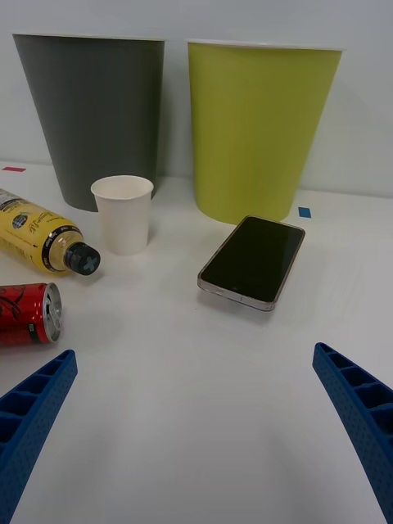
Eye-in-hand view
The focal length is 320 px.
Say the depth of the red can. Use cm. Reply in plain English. The camera is separated from the red can by 25.4 centimeters.
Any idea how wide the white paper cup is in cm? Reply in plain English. The white paper cup measures 6.1 centimeters across.
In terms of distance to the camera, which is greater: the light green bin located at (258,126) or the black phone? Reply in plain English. Of the light green bin located at (258,126) and the black phone, the one farther from the camera is the light green bin.
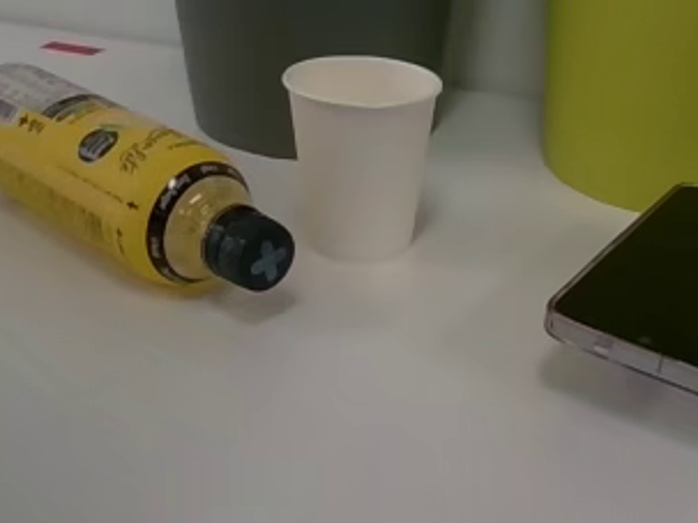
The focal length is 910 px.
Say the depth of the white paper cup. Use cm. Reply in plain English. The camera is separated from the white paper cup by 39.9 centimeters.
